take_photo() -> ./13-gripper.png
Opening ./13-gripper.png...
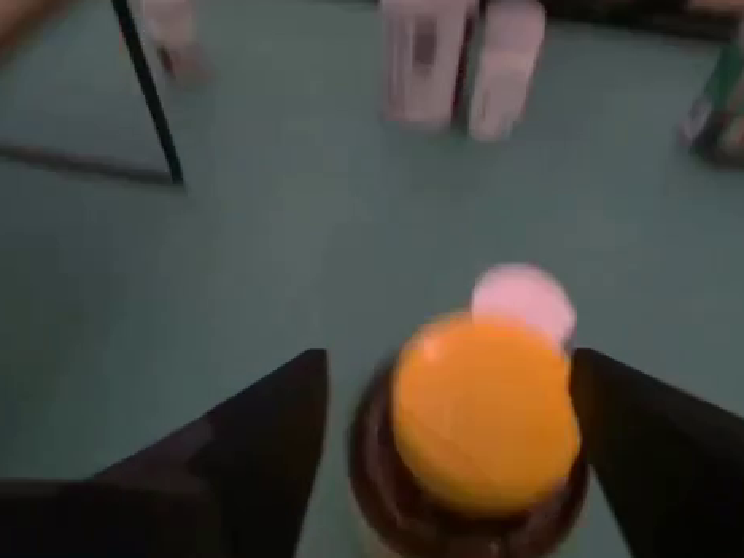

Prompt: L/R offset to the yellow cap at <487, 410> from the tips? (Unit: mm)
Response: 11 mm to the right

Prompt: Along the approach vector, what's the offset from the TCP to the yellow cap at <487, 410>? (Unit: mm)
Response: approx. 13 mm

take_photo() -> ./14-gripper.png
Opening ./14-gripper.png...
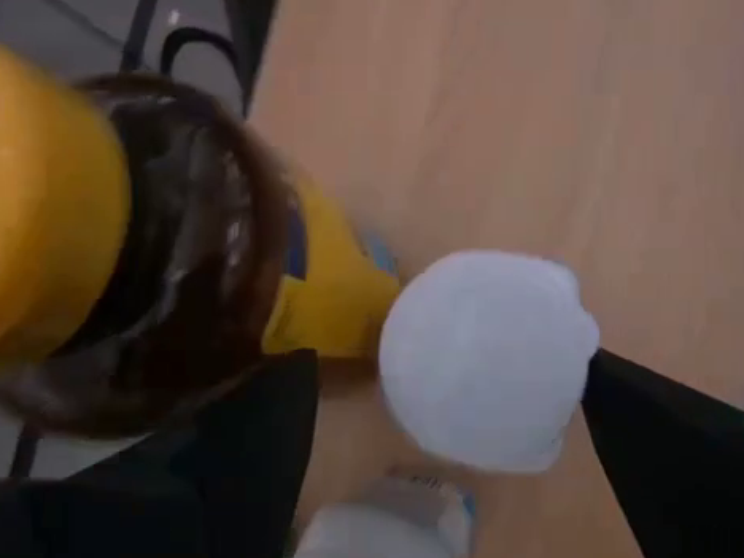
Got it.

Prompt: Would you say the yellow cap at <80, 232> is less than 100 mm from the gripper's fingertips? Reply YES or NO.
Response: YES

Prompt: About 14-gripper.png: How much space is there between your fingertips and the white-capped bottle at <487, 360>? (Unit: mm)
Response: approx. 15 mm

